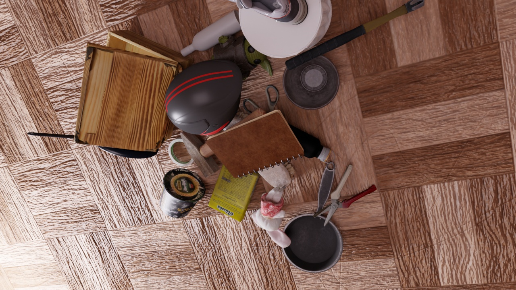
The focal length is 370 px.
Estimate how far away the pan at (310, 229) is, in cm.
111.2
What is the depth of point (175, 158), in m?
1.18
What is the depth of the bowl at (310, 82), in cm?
97.0
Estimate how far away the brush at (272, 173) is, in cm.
108.6
